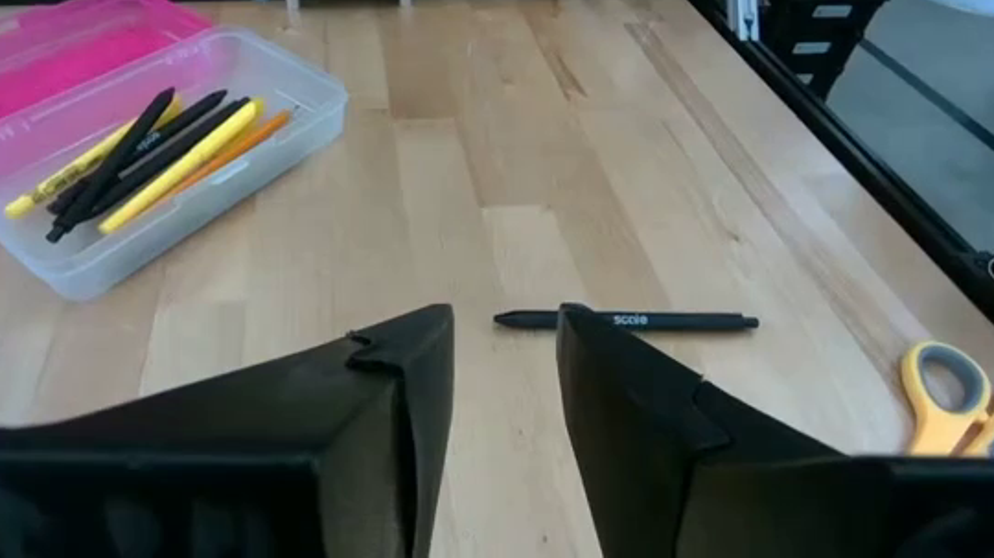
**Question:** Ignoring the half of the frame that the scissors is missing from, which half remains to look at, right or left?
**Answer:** Right

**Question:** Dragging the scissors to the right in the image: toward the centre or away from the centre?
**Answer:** Away from the centre

